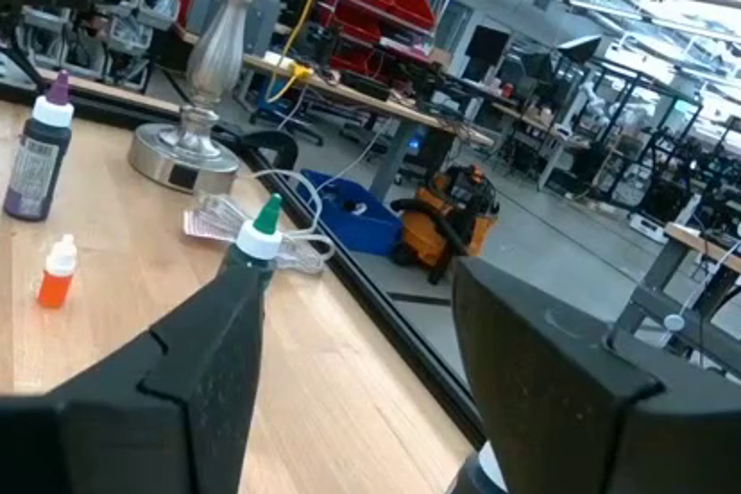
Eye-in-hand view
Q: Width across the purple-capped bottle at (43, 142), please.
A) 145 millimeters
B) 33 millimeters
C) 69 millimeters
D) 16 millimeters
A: B
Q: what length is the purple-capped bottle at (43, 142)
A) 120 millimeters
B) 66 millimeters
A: A
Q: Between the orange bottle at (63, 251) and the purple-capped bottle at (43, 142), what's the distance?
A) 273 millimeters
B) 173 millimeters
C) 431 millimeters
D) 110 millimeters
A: D
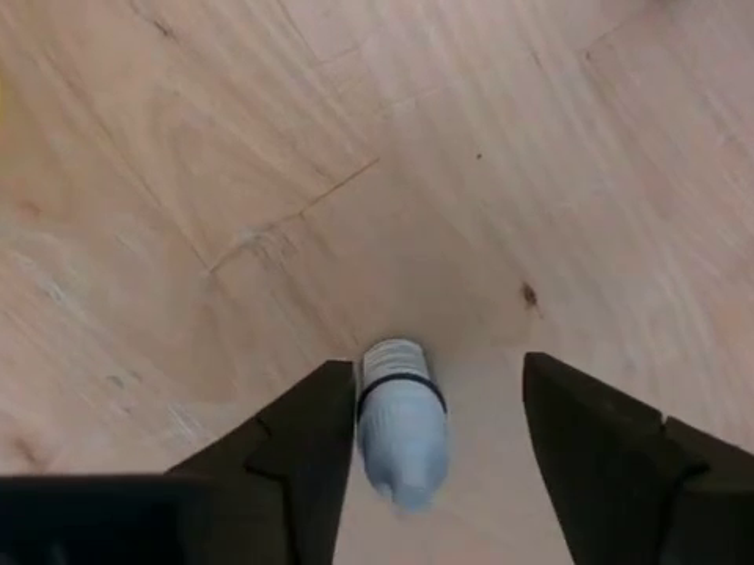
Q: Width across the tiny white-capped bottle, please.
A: 15 millimeters
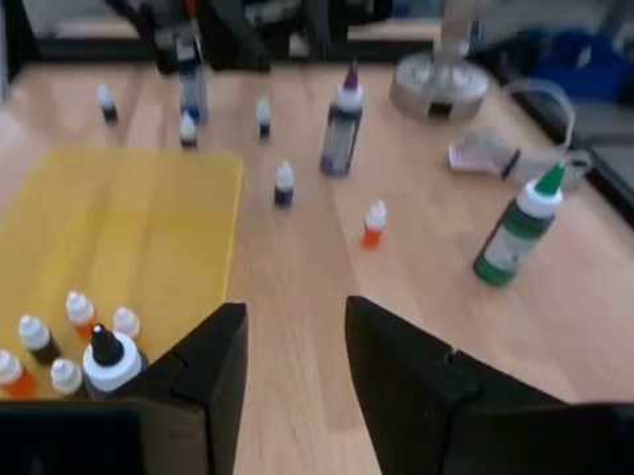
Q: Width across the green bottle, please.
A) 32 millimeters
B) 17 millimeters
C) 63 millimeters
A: A
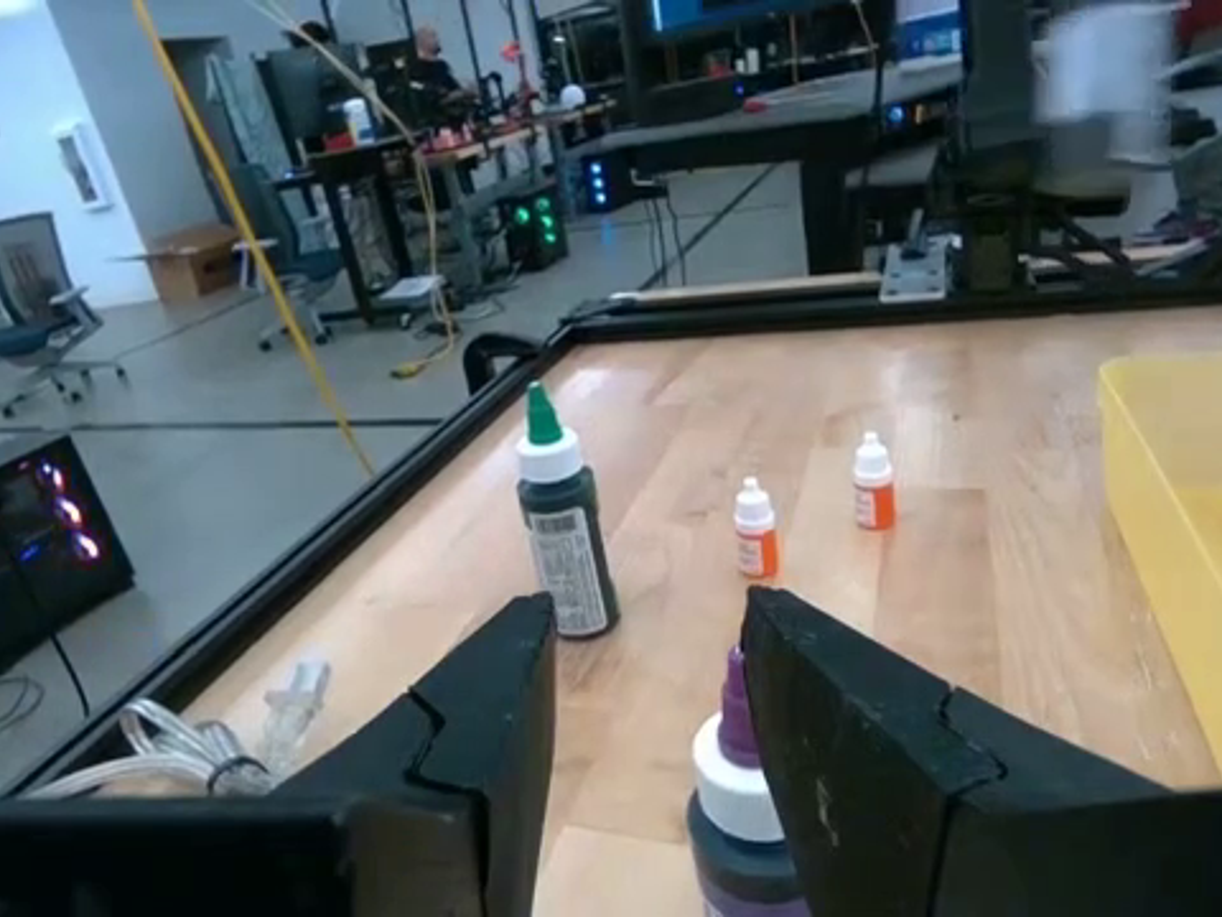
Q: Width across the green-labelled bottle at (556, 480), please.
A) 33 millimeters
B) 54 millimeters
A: A
